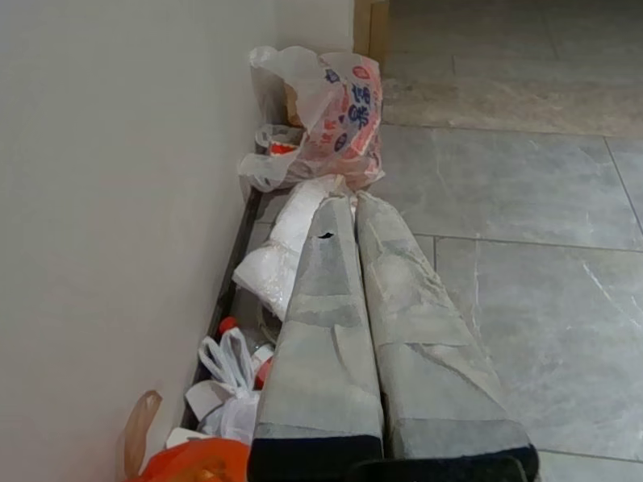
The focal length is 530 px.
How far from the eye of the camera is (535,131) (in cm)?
127.9

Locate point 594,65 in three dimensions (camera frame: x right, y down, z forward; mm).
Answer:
(767, -493, 1490)

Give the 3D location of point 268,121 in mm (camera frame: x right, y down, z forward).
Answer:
(-114, -255, 1117)

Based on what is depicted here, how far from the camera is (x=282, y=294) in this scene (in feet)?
2.657

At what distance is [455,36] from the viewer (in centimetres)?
161.9

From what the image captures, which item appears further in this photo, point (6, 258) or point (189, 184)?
point (189, 184)

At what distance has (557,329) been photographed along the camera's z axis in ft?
2.944

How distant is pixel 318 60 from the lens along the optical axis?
103.3 centimetres

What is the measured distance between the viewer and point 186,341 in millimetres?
749

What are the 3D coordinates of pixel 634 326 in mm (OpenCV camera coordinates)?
(528, 144, 901)

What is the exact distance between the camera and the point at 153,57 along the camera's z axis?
1.847ft

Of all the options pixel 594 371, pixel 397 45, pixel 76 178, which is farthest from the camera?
pixel 397 45

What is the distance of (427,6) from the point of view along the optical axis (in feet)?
5.801

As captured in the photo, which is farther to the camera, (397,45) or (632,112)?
(397,45)

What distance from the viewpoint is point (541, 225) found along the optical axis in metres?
1.065

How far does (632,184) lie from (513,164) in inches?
9.71

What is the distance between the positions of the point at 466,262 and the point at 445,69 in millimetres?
714

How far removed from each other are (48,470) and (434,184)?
920mm

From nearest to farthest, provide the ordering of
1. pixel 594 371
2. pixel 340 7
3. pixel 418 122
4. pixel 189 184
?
pixel 189 184
pixel 594 371
pixel 340 7
pixel 418 122

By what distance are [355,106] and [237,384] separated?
0.581 m

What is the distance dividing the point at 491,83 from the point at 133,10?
114.3cm

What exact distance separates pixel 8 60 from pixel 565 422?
0.820 m

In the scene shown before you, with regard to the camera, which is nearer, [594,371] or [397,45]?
[594,371]
